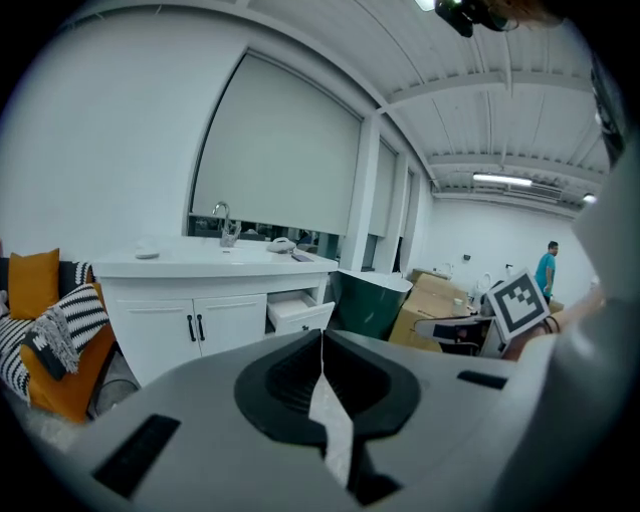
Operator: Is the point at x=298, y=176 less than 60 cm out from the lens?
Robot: No.
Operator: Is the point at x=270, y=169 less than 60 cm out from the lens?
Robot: No.
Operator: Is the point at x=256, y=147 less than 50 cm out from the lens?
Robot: No.
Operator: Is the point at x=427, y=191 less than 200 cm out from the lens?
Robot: No.
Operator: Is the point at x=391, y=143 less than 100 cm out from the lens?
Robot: No.
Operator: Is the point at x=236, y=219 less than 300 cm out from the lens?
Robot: Yes.
